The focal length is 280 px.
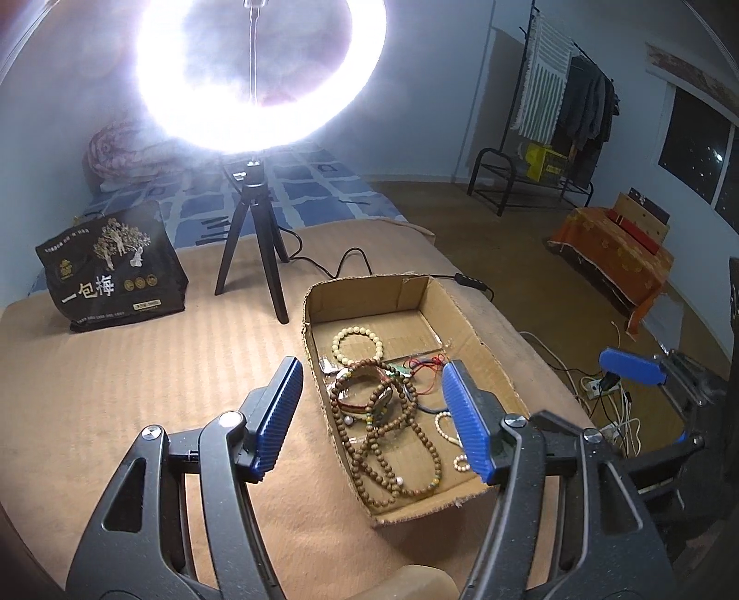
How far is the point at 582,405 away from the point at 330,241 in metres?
0.851

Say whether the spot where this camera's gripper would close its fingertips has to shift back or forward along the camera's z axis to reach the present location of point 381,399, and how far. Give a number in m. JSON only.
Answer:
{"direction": "forward", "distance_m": 0.130}

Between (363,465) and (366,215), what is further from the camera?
(366,215)

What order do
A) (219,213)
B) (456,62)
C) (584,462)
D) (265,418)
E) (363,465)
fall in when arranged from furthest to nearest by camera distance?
(456,62), (219,213), (363,465), (265,418), (584,462)

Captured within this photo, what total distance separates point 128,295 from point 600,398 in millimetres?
1171

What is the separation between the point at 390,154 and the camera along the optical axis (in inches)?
67.60

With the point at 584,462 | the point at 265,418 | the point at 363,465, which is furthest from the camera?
the point at 363,465

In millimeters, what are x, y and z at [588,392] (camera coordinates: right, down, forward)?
(688, 319, 658)

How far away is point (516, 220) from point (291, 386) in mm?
1896

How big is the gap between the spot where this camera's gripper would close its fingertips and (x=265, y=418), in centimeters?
6.1

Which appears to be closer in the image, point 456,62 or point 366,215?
point 366,215

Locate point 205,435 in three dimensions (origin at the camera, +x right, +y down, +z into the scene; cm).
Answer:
(-4.8, 4.3, 6.6)

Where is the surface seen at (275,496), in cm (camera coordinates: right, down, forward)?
(-8.6, 18.5, 19.6)

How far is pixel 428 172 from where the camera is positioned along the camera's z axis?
6.274ft

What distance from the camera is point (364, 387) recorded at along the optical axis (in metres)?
0.298

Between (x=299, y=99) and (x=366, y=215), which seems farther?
(x=366, y=215)

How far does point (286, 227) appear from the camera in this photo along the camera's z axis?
563 millimetres

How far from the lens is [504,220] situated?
160.9 centimetres

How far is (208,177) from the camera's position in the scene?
2.547ft

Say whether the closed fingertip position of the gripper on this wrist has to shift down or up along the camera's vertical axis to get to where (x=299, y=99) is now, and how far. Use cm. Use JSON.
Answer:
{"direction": "up", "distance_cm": 23.4}

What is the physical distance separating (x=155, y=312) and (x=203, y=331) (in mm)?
89

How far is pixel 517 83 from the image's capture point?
121.5cm

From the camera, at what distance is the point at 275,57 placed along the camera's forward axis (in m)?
0.203

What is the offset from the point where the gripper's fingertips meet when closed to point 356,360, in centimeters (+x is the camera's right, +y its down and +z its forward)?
(-1.6, 4.4, 18.8)

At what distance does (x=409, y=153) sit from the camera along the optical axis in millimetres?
1762

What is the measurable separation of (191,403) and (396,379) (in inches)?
9.13

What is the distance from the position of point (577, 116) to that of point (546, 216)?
2.844 feet
